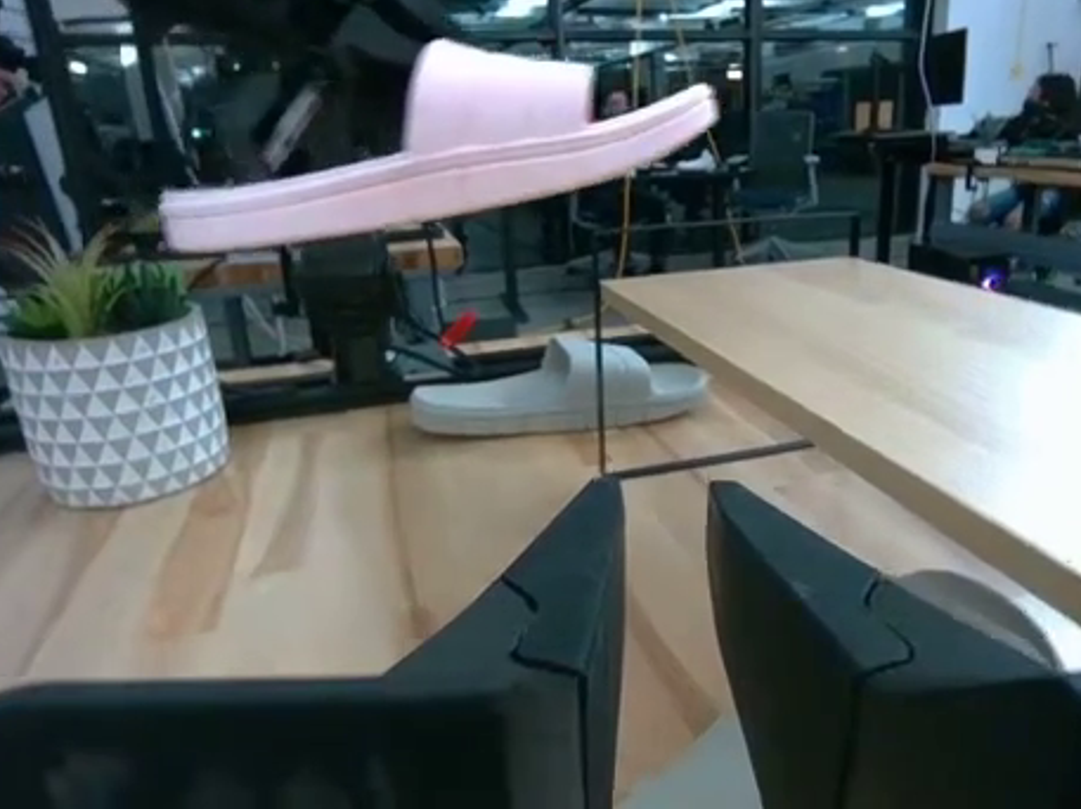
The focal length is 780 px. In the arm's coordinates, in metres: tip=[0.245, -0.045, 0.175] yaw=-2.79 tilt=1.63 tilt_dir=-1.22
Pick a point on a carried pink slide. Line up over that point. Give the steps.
Carried pink slide: pixel (448, 147)
Where the gripper would land: below the picture
Offset right in the picture ≈ -0.076 m
Offset up in the picture ≈ 0.226 m
Picture right, in the arm's axes = (cos(yaw), sin(yaw)) = (cos(-2.79), sin(-2.79)) = (-0.939, -0.344)
Picture up, in the arm's axes = (-sin(yaw), cos(yaw)) = (0.344, -0.939)
Move = offset right × picture right + offset up × picture up = -0.076 × (-0.939, -0.344) + 0.226 × (0.344, -0.939) = (0.149, -0.186) m
New position = tip + move = (0.245, -0.045) + (0.149, -0.186) = (0.394, -0.231) m
Length of the move = √(0.149² + (-0.186)²) = 0.238 m
Lined up to begin with (within 0.02 m)? 0.238 ≥ 0.02, so no
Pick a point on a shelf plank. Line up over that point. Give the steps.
Shelf plank: pixel (971, 405)
Where the gripper would land: below the picture
Offset right in the picture ≈ 0.115 m
Offset up in the picture ≈ 0.156 m
Picture right, in the arm's axes = (cos(yaw), sin(yaw)) = (cos(-2.79), sin(-2.79)) = (-0.939, -0.344)
Picture up, in the arm's axes = (-sin(yaw), cos(yaw)) = (0.344, -0.939)
Move = offset right × picture right + offset up × picture up = 0.115 × (-0.939, -0.344) + 0.156 × (0.344, -0.939) = (-0.054, -0.186) m
New position = tip + move = (0.245, -0.045) + (-0.054, -0.186) = (0.191, -0.231) m
Length of the move = √((-0.054)² + (-0.186)²) = 0.194 m
Lined up to begin with (within 0.02 m)? 0.194 ≥ 0.02, so no
